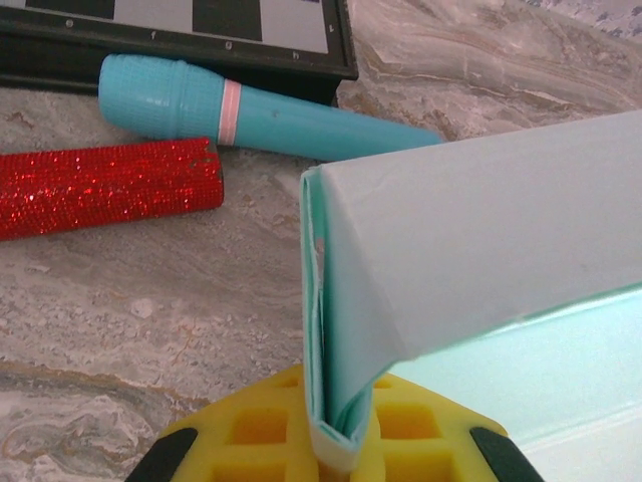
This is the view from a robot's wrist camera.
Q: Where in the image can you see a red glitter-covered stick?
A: [105, 186]
